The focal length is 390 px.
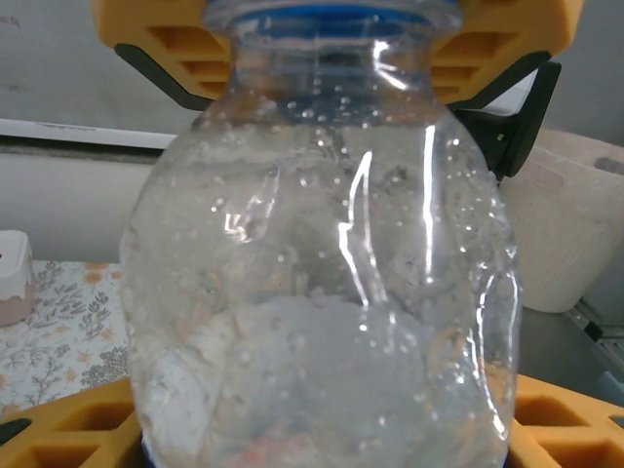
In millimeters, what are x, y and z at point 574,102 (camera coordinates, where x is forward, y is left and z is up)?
(769, -540, 266)

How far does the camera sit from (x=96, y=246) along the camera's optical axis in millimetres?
811

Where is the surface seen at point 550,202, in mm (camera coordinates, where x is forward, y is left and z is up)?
(654, -417, 55)

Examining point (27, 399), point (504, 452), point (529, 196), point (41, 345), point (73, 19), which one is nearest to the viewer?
point (504, 452)

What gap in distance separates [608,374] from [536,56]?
78.6cm

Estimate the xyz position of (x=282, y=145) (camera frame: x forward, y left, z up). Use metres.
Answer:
(0.067, 0.004, 0.016)

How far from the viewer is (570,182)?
0.623 metres

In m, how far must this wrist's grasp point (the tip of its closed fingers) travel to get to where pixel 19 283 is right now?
0.586

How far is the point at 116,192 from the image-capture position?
758mm

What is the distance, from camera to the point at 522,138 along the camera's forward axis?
401 mm

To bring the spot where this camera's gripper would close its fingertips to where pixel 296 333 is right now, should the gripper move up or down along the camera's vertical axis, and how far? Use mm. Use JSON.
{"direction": "up", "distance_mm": 20}

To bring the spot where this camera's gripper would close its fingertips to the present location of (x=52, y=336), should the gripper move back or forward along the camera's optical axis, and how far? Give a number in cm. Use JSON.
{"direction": "forward", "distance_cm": 44.4}

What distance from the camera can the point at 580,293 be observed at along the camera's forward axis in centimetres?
74.3

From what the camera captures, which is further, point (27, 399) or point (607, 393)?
point (607, 393)

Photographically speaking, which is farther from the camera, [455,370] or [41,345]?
[41,345]

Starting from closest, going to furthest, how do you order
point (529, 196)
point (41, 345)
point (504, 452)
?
point (504, 452)
point (41, 345)
point (529, 196)

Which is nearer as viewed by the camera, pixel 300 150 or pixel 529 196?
pixel 300 150

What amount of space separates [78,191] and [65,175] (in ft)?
0.125

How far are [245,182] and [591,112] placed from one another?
96.5 cm

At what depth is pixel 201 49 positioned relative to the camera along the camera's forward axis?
6.3 cm

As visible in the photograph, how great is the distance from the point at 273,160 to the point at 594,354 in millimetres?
826

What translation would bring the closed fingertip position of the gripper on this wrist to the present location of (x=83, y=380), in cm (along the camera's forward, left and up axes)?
(39.4, 29.0, -15.3)

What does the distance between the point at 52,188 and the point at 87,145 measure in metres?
0.122

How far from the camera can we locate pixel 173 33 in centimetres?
6.0

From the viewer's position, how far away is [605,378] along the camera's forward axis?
0.627m

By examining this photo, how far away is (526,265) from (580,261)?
0.286ft

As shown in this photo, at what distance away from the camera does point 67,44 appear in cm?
60.0
